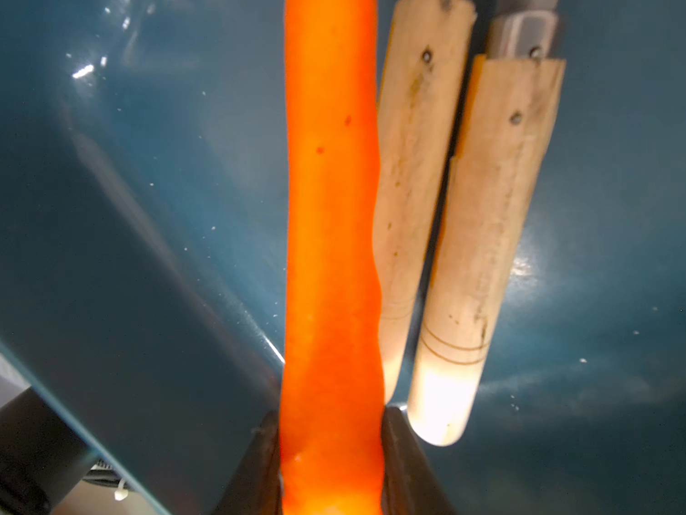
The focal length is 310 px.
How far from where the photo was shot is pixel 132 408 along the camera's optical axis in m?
0.12

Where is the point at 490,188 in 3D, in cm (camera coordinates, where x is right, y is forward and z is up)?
(3.9, 8.1, 1.7)

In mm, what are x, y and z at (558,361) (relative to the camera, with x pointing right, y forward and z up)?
(84, 123, -38)

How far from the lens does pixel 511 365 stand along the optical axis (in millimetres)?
128

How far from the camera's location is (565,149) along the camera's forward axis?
9.2 cm

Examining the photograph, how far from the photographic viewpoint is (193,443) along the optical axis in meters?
0.13

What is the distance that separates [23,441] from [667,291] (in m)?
0.31

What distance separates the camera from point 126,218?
137mm

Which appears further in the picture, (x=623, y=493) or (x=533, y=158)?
(x=623, y=493)

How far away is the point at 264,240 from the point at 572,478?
13.9cm

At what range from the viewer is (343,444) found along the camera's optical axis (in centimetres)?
7.2

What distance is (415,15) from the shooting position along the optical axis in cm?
7.1

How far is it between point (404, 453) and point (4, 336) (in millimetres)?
131

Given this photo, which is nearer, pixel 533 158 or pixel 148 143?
pixel 533 158

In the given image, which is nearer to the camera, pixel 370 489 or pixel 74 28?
pixel 370 489

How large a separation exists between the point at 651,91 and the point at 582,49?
2.1 centimetres

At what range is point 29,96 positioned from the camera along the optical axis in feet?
0.38

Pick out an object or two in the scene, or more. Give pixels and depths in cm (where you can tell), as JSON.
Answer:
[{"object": "small sickle", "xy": [330, 215]}, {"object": "dark teal tray", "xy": [87, 168], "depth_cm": 12.9}]
